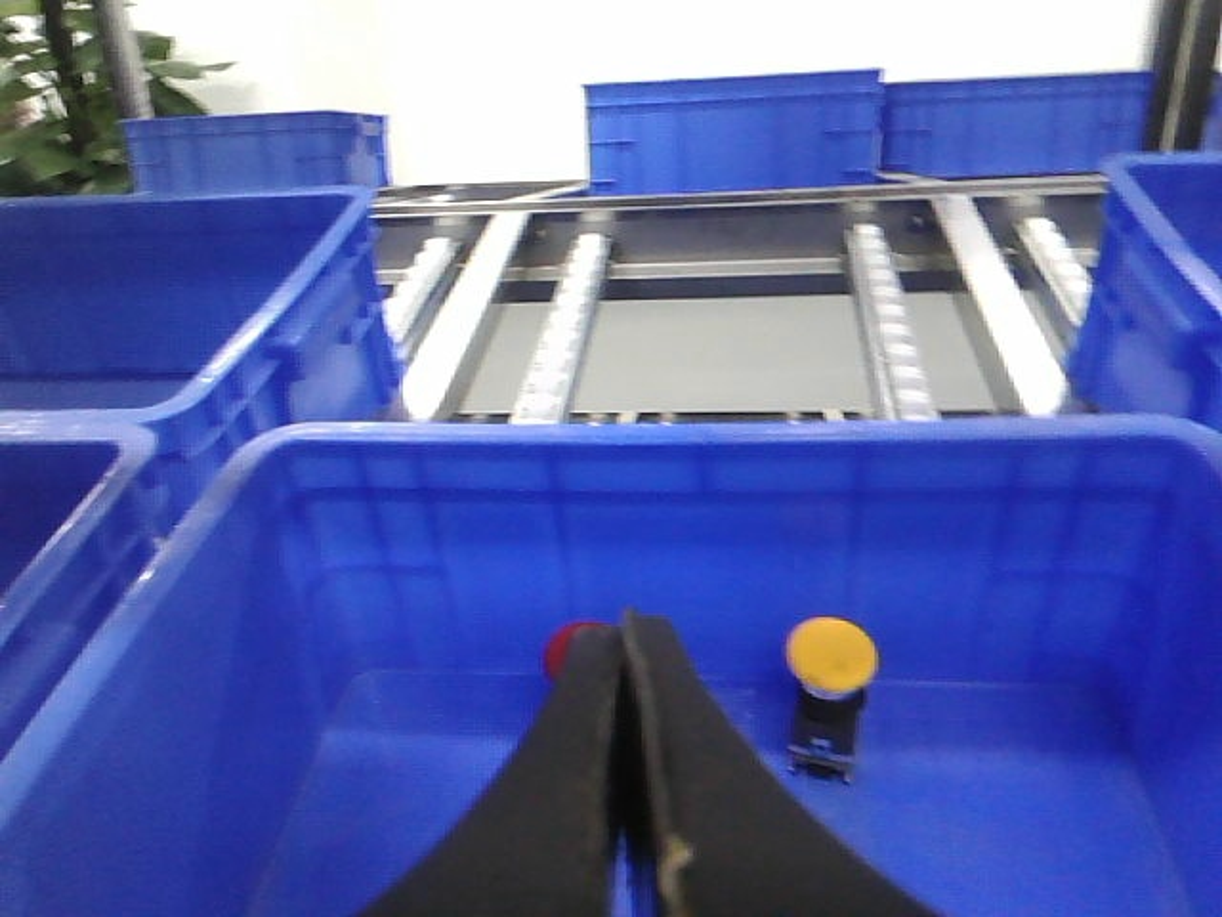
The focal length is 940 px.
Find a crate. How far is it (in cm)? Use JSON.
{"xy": [201, 153], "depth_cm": 178.6}
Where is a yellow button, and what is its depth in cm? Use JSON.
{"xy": [829, 650], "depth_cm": 41.7}
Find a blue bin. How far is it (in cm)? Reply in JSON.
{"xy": [804, 128], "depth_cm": 138.7}
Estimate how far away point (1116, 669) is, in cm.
45.9
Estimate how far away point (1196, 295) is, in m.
0.50
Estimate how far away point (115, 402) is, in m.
0.80
